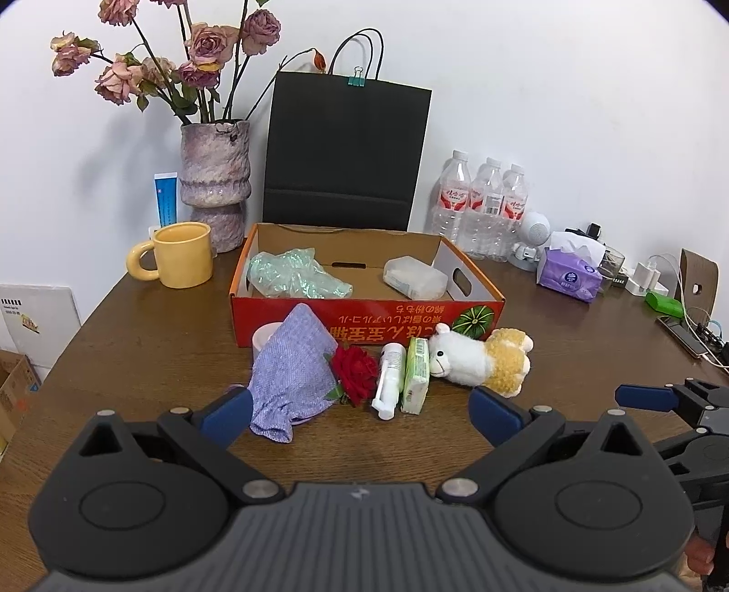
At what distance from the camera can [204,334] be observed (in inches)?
15.46

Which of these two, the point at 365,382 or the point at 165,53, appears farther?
the point at 165,53

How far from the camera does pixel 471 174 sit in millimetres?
671

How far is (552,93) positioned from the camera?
0.57 metres

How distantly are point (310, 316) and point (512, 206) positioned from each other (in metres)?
0.54

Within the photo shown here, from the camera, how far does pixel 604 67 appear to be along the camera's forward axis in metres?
0.52

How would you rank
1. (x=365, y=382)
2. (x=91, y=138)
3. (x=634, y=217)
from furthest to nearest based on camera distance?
(x=634, y=217), (x=91, y=138), (x=365, y=382)

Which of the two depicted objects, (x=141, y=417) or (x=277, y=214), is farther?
(x=277, y=214)

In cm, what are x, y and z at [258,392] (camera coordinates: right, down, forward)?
(-9.0, 7.5, 28.1)

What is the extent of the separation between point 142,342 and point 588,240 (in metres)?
0.83

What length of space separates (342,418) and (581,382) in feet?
1.10

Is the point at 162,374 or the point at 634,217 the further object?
the point at 634,217

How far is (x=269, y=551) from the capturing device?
4.2 cm

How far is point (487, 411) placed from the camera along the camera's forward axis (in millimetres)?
118

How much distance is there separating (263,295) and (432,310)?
0.22 meters

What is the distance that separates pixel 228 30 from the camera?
1.076 feet

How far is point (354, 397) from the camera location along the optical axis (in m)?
0.32

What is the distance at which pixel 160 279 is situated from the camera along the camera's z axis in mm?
475

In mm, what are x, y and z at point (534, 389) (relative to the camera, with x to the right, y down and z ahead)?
(217, 104, 378)

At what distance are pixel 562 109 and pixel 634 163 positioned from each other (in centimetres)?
31.8

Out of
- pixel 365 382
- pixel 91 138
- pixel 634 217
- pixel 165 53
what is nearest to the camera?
pixel 365 382

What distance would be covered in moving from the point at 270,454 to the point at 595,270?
0.69 m

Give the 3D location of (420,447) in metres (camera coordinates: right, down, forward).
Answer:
(0.055, 0.131, 0.294)
